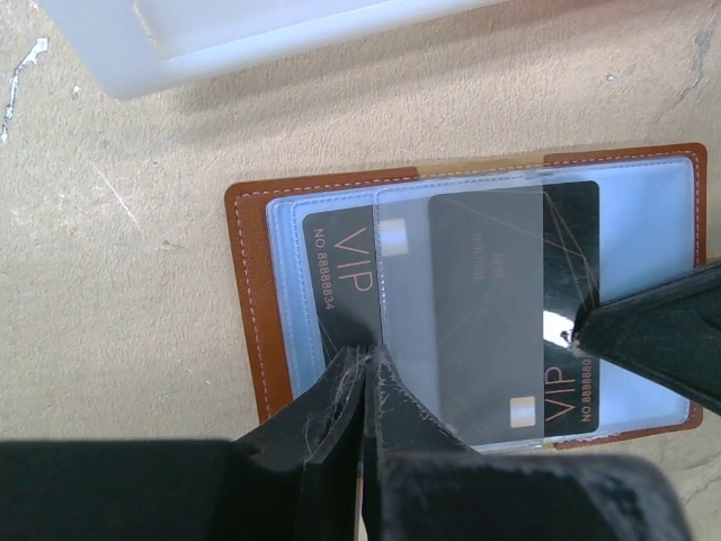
Looking at this photo's reflection in a mirror, which side of the picture is the brown cover located at (249,196) on, right or left?

right

Starting at the middle of the photo, does the path to the dark credit card located at (515,236) head away from or towards the right border?

towards

